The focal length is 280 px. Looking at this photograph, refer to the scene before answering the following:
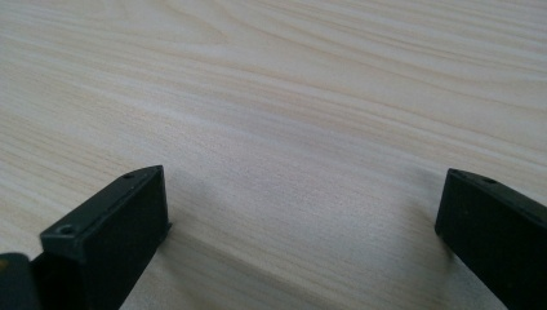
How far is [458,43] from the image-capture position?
14.0 centimetres

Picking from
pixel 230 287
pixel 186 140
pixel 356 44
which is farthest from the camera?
pixel 356 44

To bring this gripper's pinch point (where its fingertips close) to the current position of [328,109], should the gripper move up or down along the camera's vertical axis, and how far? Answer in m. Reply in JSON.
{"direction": "up", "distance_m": 0.026}

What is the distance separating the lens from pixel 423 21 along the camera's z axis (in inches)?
5.78

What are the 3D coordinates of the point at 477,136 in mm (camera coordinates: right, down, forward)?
(86, -8, 116)

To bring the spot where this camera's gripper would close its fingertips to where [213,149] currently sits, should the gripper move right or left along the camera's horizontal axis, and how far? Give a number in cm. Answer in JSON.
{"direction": "left", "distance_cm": 3.3}

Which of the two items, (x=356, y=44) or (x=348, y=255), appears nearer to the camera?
(x=348, y=255)

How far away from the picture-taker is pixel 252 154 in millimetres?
113

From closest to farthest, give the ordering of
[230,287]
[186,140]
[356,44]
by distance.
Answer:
[230,287], [186,140], [356,44]

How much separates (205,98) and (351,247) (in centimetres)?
8.5

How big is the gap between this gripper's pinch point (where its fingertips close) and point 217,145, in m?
0.033

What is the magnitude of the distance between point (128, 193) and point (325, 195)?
0.220ft

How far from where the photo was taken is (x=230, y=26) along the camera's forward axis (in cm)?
14.5

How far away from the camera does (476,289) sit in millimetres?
91

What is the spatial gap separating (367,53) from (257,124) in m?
0.067

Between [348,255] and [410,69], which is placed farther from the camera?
[410,69]

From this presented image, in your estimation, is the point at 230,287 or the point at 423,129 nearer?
the point at 230,287

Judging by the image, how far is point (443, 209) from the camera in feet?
0.272

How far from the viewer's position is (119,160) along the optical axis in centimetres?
11.1

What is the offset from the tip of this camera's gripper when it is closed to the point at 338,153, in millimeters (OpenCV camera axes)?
(18, -7, 1)

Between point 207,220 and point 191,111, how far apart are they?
1.90 inches

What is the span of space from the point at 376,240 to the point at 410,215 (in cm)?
1.7

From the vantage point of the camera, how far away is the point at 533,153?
0.371 feet

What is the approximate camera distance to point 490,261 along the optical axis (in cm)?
6.7

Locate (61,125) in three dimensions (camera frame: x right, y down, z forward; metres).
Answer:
(-0.090, -0.012, 0.118)

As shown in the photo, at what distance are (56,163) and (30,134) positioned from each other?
0.066 feet

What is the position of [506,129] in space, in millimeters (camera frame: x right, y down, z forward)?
(99, -11, 118)
